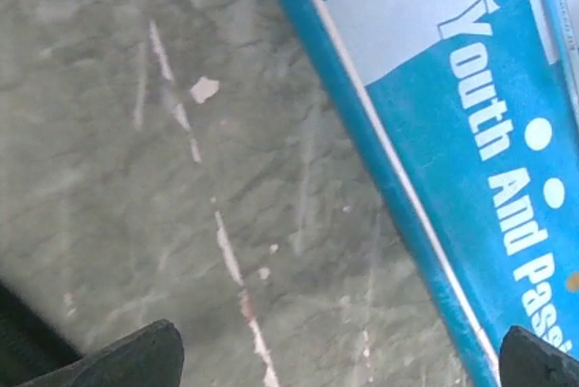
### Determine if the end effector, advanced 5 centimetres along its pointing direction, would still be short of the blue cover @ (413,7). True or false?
true

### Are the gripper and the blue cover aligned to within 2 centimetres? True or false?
false

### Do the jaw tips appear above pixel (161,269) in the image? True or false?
false

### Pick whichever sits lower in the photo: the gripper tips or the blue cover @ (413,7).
the gripper tips

